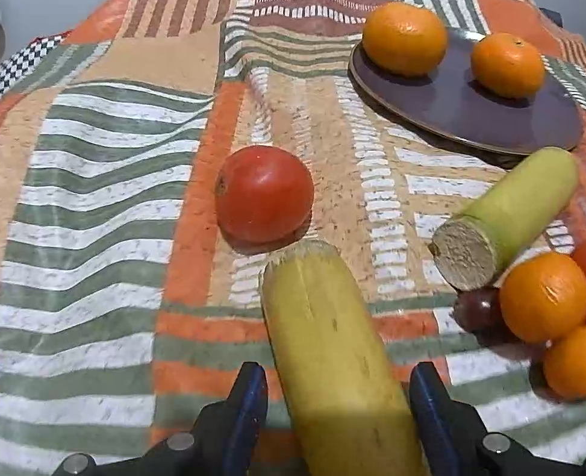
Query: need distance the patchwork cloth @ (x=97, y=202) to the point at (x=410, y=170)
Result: 178 millimetres.
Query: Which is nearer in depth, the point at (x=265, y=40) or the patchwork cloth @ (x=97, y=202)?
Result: The patchwork cloth @ (x=97, y=202).
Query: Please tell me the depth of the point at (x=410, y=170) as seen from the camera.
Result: 188 millimetres.
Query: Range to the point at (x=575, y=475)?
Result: 50 millimetres.
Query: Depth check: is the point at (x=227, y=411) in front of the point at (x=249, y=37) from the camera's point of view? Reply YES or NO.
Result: YES.
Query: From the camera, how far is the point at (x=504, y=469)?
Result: 56 millimetres.
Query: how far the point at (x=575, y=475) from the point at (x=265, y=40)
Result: 348 millimetres.
